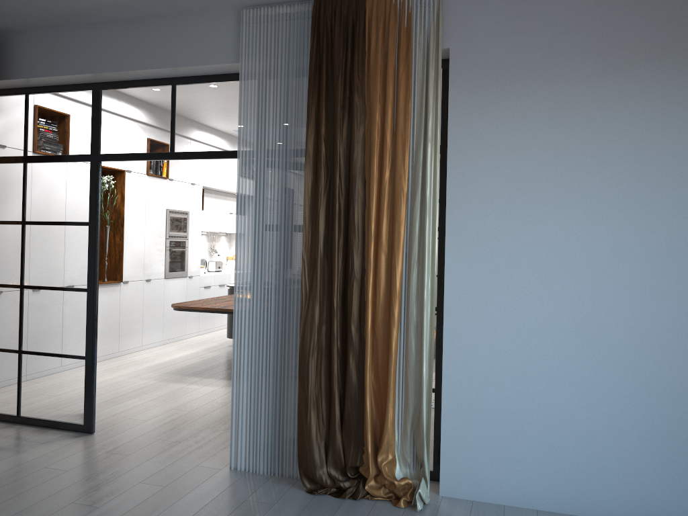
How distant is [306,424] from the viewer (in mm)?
3582

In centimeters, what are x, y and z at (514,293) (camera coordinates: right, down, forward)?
(100, 30, 347)

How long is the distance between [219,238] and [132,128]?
674 centimetres

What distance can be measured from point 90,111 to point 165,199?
3995 mm

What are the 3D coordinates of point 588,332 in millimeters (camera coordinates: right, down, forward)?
(1376, 506, 3356)

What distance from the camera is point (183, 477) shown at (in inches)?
149

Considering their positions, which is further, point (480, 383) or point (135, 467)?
point (135, 467)

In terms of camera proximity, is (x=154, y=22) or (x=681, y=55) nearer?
(x=681, y=55)

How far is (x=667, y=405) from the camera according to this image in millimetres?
3235

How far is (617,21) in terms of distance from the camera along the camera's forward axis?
333cm

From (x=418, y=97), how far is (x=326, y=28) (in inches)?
28.9

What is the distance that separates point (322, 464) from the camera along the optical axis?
3.58 meters

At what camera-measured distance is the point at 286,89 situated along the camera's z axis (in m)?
3.86

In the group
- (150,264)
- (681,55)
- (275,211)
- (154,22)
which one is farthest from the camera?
(150,264)

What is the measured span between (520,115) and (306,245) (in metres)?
1.48

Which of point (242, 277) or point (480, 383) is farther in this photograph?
point (242, 277)

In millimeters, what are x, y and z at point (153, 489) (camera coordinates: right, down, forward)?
(-1144, 1484, 3578)

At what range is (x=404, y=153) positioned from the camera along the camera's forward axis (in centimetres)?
357

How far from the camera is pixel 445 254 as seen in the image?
3592mm

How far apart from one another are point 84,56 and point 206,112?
3.28ft

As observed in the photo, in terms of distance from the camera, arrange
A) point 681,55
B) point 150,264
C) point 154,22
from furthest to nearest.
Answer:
point 150,264 > point 154,22 > point 681,55

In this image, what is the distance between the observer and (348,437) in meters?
3.62

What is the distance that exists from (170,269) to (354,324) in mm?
5565
